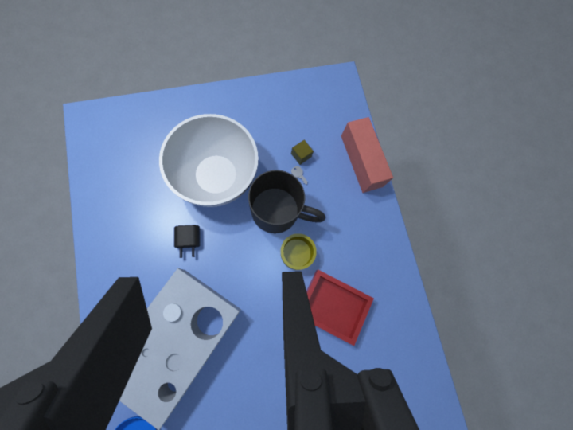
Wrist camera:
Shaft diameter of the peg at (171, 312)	2.4 cm
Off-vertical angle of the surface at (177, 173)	30°
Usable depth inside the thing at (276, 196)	7.9 cm
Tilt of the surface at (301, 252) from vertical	90°
